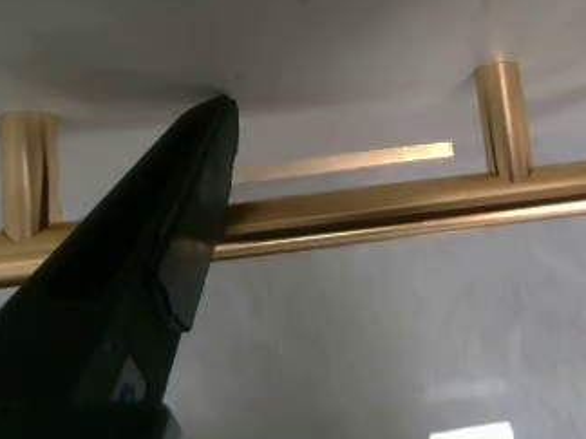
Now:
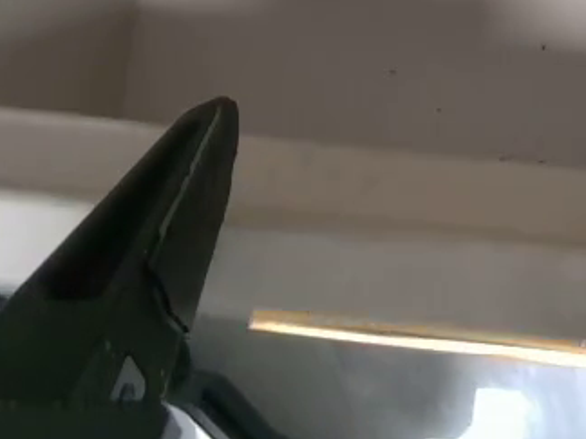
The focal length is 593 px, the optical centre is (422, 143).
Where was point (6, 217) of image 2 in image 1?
out of view
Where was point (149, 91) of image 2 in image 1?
out of view
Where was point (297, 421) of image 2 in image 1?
out of view
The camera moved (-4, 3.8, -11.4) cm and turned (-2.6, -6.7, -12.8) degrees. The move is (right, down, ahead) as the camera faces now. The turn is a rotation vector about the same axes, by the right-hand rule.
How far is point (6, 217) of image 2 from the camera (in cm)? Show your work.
In image 1: out of view, so can't triangulate
Depth ≈ 12.7 cm
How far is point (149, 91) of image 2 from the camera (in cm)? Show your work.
In image 1: out of view, so can't triangulate
Depth ≈ 28.2 cm
